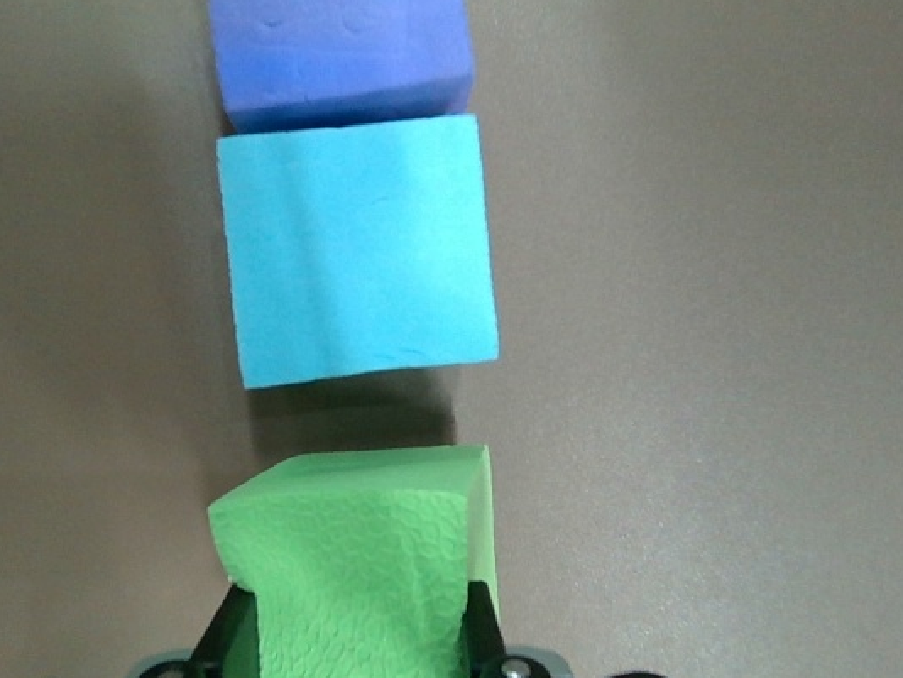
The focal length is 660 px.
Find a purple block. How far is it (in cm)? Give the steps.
Location: (335, 34)
Edges: (215, 49), (468, 34)
Apparent size = sqrt((468 - 215)^2 + (49 - 34)^2) = 253 px
True size: about 5.9 cm
Distance = focal length * true size / apparent size = 660 * 5.9 / 253 = 15.4 cm
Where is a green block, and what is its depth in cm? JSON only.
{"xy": [359, 592], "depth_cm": 14.0}
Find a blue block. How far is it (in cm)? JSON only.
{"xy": [361, 244], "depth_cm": 15.3}
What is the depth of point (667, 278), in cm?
21.0
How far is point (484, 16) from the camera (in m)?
0.21
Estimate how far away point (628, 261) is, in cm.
21.1
